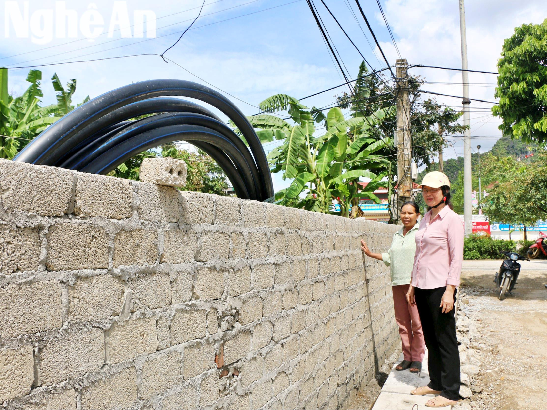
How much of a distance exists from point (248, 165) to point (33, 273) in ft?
9.28

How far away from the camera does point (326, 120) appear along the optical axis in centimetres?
1256

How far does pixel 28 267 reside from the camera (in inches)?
58.3

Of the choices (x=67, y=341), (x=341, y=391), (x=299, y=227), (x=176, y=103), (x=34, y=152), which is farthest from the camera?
(x=341, y=391)

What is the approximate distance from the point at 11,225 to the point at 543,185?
74.0 feet

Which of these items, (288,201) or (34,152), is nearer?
(34,152)

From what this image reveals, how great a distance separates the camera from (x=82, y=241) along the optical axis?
1.69 meters

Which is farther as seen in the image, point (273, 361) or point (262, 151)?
point (262, 151)

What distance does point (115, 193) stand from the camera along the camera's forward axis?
185 cm

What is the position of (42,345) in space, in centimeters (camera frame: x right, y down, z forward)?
(-83, 50, 151)

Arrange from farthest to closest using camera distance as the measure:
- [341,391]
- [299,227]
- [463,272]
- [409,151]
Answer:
1. [463,272]
2. [409,151]
3. [341,391]
4. [299,227]

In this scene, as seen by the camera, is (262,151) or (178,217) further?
(262,151)

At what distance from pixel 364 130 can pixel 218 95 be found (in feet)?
34.8

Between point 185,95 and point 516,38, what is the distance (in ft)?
34.9

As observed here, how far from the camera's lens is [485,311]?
10336mm

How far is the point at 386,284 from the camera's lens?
285 inches

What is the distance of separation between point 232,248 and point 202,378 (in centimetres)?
79

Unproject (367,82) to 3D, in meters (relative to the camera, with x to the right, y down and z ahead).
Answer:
(3.87, -5.06, 17.79)

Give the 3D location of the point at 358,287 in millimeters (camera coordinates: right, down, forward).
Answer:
(1108, 1068, 5604)

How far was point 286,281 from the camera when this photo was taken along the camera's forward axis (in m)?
3.52

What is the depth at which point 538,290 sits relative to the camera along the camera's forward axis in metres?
12.9

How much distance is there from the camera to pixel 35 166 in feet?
5.01

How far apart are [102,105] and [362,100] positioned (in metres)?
10.3
